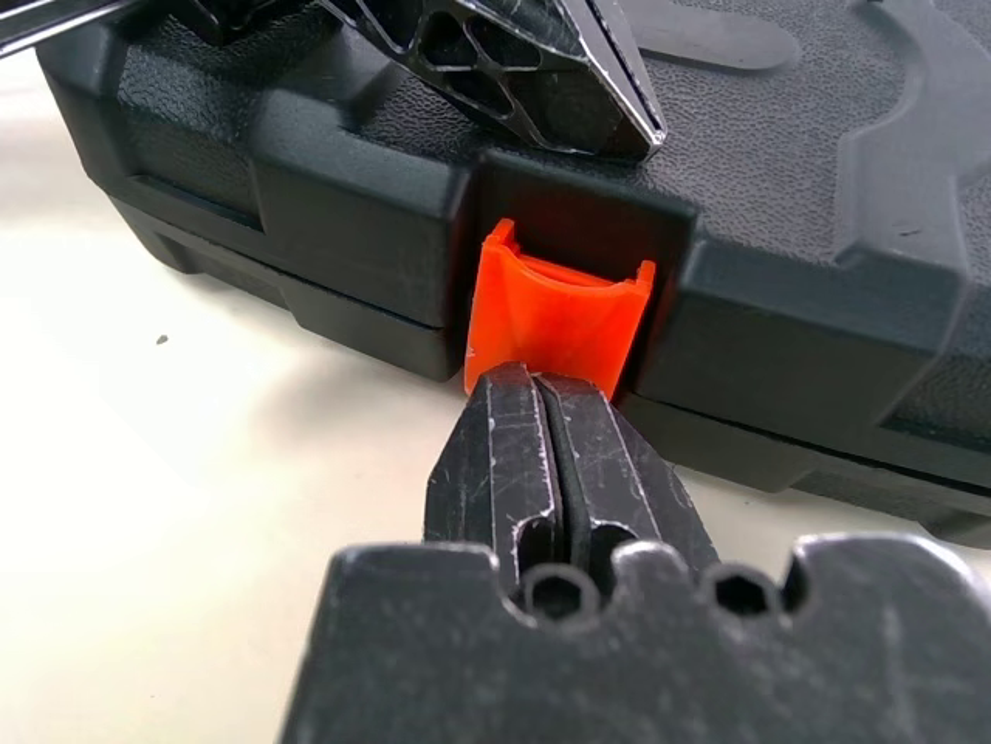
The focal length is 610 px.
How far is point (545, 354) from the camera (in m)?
0.102
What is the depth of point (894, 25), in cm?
12.5
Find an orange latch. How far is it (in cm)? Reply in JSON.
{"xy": [548, 316], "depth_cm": 9.7}
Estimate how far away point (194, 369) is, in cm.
14.4
